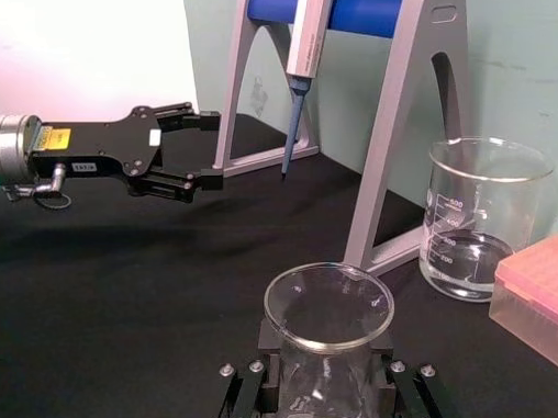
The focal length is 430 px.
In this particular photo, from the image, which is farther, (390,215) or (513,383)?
(390,215)

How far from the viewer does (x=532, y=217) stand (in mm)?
325

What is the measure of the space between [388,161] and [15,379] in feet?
1.027

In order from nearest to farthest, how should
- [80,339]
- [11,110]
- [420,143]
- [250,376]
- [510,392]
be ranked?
[250,376]
[510,392]
[80,339]
[420,143]
[11,110]

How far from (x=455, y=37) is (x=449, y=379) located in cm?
25.4

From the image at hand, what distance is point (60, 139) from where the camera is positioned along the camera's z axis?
1.158 feet

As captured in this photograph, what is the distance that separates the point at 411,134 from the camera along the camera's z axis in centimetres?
48.6

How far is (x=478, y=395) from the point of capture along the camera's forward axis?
0.915 ft

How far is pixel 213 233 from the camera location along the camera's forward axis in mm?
468

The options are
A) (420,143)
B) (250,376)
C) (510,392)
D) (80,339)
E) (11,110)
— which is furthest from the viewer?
(11,110)

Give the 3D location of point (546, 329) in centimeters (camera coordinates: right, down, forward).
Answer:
(18.8, 8.5, 29.3)

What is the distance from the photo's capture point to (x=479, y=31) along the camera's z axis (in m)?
0.376

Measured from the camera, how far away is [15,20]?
2.836 feet

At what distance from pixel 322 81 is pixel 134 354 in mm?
438

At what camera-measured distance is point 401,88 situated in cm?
31.9

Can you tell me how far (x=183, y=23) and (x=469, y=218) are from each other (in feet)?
2.912

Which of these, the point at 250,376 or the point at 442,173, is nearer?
the point at 250,376

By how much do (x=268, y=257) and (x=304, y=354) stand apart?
0.932ft

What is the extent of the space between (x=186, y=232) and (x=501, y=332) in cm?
31.6

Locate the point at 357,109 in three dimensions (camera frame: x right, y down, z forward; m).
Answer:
(0.103, -0.131, 0.558)

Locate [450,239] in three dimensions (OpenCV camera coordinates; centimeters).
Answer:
(13.8, 2.5, 34.1)

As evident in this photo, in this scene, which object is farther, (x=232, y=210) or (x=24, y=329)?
(x=232, y=210)

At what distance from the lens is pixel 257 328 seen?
343 mm
